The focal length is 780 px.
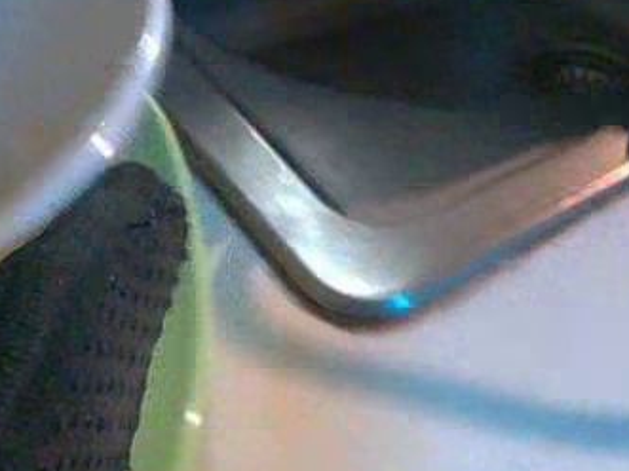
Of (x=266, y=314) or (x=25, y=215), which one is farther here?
(x=266, y=314)

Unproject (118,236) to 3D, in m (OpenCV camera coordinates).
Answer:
(-0.020, 0.000, 0.081)

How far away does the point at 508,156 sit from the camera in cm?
21.5

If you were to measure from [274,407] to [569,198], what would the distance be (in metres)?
0.10

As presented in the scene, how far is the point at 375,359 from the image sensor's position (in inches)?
6.77

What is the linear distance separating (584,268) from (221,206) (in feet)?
0.31

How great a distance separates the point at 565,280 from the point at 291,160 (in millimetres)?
80

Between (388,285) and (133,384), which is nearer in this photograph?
(133,384)

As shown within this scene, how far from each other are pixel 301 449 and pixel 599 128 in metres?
0.13

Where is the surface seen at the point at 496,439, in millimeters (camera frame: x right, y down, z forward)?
(38, 42, 160)

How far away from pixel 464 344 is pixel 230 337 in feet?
0.17

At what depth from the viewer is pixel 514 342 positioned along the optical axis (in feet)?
0.57

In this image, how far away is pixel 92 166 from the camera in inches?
3.87

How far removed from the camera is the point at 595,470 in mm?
157

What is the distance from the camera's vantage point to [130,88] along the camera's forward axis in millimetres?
106

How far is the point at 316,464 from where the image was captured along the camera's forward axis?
0.513ft

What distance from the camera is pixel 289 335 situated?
0.18 m

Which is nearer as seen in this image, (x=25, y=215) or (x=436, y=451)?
(x=25, y=215)

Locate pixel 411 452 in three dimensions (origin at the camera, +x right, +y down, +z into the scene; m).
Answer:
(0.020, 0.044, 0.158)

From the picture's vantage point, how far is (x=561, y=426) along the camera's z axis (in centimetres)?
16.2

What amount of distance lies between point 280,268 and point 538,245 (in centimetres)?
6.6
